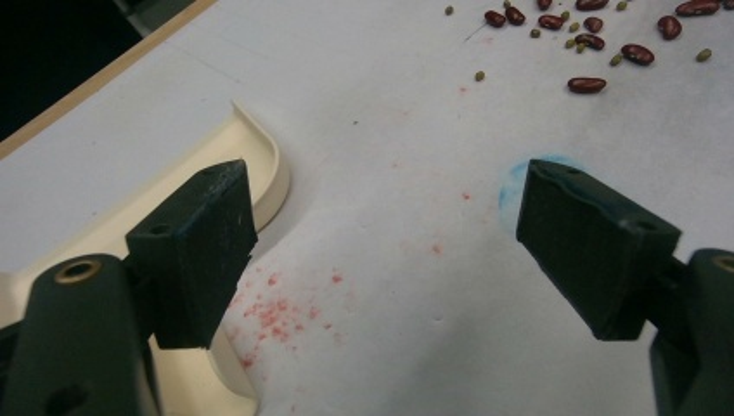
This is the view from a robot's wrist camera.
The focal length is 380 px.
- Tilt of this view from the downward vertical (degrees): 38
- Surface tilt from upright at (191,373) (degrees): 86
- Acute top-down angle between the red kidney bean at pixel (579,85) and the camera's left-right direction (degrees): 18
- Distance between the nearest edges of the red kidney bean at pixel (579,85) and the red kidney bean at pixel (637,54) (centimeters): 1.9
